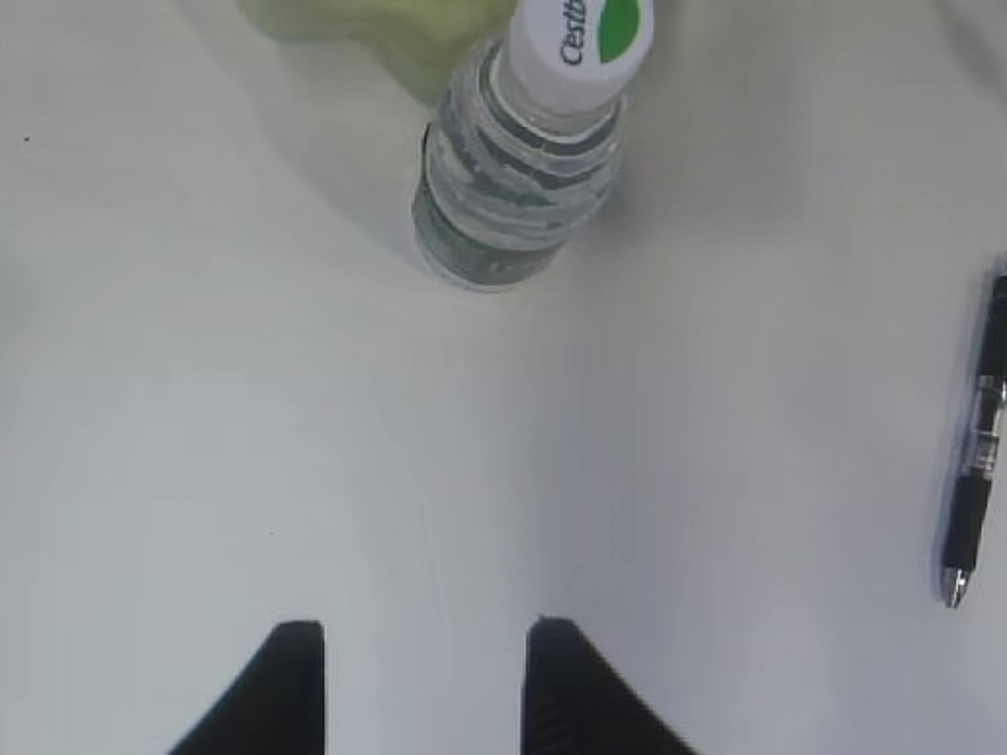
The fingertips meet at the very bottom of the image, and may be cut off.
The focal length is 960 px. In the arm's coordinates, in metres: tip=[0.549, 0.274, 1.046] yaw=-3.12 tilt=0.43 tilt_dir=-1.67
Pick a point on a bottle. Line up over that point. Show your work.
Bottle: at (530, 137)
Where the gripper would land: (377, 562)
Error right in the image ≈ 0.037 m
Error up in the image ≈ 0.122 m
Image right, in the arm's axes = (cos(yaw), sin(yaw)) = (cos(-3.12), sin(-3.12)) = (-1.000, -0.022)
Image up, in the arm's axes = (-sin(yaw), cos(yaw)) = (0.022, -1.000)
Move = error right × image right + error up × image up = 0.037 × (-1.000, -0.022) + 0.122 × (0.022, -1.000) = (-0.034, -0.123) m
Goal = tip + move = (0.549, 0.274) + (-0.034, -0.123) = (0.515, 0.151) m
Length of the move = √((-0.034)² + (-0.123)²) = 0.128 m
Already lined up (within 0.02 m)? 0.128 ≥ 0.02, so no
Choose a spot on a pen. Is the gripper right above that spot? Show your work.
Pen: at (982, 441)
Where the gripper would land: (377, 562)
Error right in the image ≈ 0.250 m
Error up in the image ≈ 0.052 m
Image right, in the arm's axes = (cos(yaw), sin(yaw)) = (cos(-3.12), sin(-3.12)) = (-1.000, -0.022)
Image up, in the arm's axes = (-sin(yaw), cos(yaw)) = (0.022, -1.000)
Move = error right × image right + error up × image up = 0.250 × (-1.000, -0.022) + 0.052 × (0.022, -1.000) = (-0.249, -0.057) m
Goal = tip + move = (0.549, 0.274) + (-0.249, -0.057) = (0.300, 0.217) m
Length of the move = √((-0.249)² + (-0.057)²) = 0.255 m
Lined up (within 0.02 m)? 0.255 ≥ 0.02, so no
